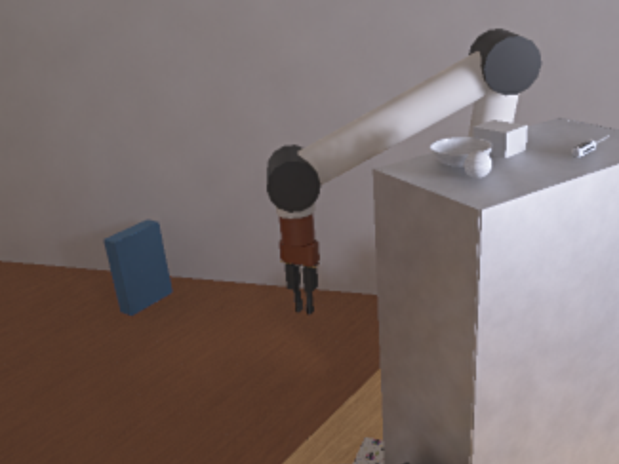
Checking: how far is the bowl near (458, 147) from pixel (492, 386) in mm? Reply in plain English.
From the bowl near (458, 147) to pixel (492, 386) it is 391 mm.
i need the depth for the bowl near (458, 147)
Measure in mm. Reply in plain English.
The distance between the lens and the bowl near (458, 147) is 1125 mm.
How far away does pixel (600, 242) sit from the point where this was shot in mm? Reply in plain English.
The photo places pixel (600, 242) at a depth of 1067 mm.
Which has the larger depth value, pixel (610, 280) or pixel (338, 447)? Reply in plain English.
Between pixel (610, 280) and pixel (338, 447), the greater distance from the camera belongs to pixel (338, 447).
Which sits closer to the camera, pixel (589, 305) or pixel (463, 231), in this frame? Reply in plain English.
Of pixel (589, 305) and pixel (463, 231), the shallower in depth is pixel (463, 231).
